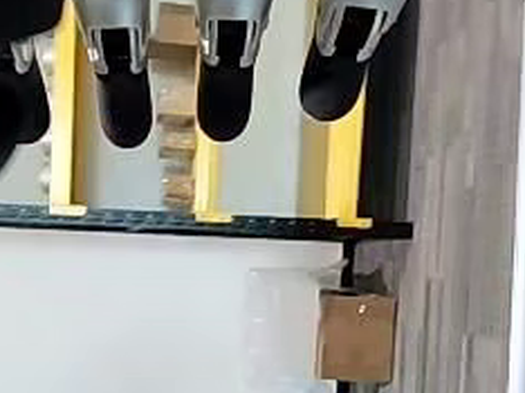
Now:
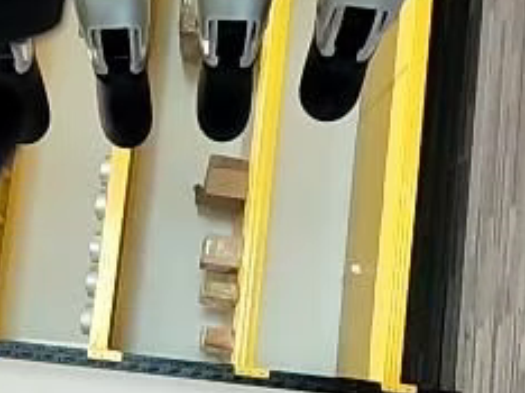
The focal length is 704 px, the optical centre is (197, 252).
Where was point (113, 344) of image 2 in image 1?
[75, 199]
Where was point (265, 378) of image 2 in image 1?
[227, 223]
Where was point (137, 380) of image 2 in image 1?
[107, 239]
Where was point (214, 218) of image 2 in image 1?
[167, 70]
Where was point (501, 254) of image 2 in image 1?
[449, 78]
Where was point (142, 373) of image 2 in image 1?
[111, 232]
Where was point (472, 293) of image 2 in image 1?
[422, 122]
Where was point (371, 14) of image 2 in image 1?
on the gripper
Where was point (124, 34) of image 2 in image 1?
on the gripper
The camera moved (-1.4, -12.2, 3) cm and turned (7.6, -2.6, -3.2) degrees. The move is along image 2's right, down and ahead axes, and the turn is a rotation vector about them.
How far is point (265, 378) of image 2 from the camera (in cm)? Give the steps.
In image 1: (227, 223)
Lens distortion: small
Without the rotation = (227, 223) rotated by (-7.6, 2.6, 3.2) degrees = (258, 319)
Shift in y = 319 − 378 = -59 px
Pixels from centre = 319 − 252 = 67 px
Depth = (focal length × move down − pixels from centre × move ahead) ÷ shift = (704 × (-12.2) − 67 × 3) ÷ (-59) = (-8588.8 − 201) ÷ (-59) = -8789.8 ÷ (-59) = 149.0 cm
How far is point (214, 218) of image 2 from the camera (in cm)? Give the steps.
In image 1: (167, 70)
Lens distortion: small
Without the rotation = (167, 70) rotated by (-7.6, 2.6, 3.2) degrees = (207, 166)
Shift in y = 166 − 218 = -52 px
Pixels from centre = 166 − 252 = -86 px
Depth = (focal length × move down − pixels from centre × move ahead) ÷ shift = (704 × (-12.2) − (-86) × 3) ÷ (-52) = (-8588.8 − (-258)) ÷ (-52) = -8330.8 ÷ (-52) = 160.2 cm
